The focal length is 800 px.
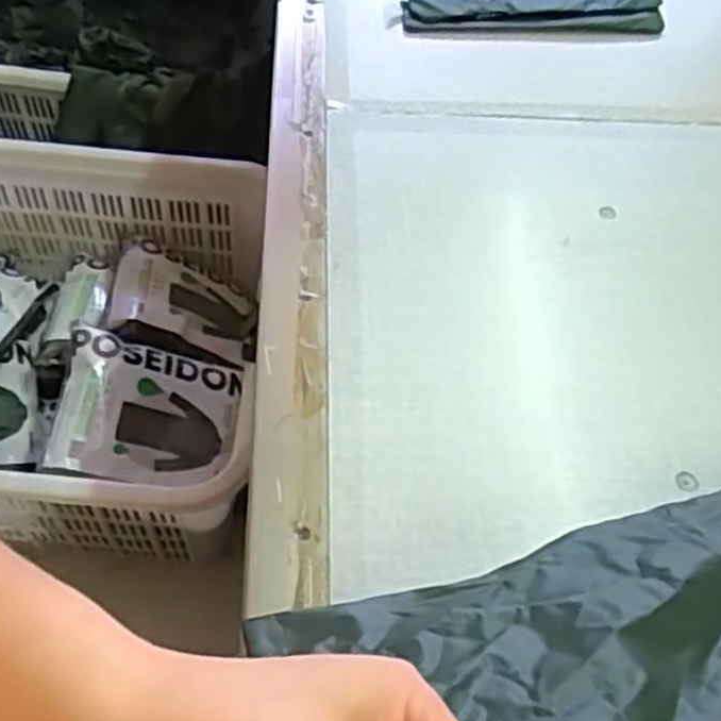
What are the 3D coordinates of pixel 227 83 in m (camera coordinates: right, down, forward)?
(-0.217, -0.451, 1.275)

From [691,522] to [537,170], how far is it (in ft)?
1.222

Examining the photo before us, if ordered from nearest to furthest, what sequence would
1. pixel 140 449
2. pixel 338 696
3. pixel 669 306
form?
pixel 338 696 < pixel 669 306 < pixel 140 449

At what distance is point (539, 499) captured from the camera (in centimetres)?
52.7

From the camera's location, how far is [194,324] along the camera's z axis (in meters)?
1.250

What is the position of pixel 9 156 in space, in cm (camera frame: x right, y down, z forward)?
(-55.1, -31.9, 122.0)

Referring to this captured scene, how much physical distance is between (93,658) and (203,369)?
0.992 m

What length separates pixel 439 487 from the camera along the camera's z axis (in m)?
0.525

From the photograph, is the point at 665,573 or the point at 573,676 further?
the point at 665,573

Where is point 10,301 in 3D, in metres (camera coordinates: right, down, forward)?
(-0.543, -0.092, 1.218)

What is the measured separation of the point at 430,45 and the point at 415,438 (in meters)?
0.444

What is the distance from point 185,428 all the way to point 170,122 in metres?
0.519

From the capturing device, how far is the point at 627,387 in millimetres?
588

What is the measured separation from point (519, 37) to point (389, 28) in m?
0.134

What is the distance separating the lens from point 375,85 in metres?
0.739

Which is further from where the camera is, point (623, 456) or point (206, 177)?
point (206, 177)

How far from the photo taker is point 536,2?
83.6cm

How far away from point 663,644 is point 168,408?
886mm

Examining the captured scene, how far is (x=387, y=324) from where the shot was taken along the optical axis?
59.0 cm

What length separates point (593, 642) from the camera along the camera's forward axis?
0.341 m

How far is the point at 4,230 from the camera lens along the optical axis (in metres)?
1.342

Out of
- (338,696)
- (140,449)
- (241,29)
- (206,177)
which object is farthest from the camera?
(241,29)

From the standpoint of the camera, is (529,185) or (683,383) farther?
(529,185)
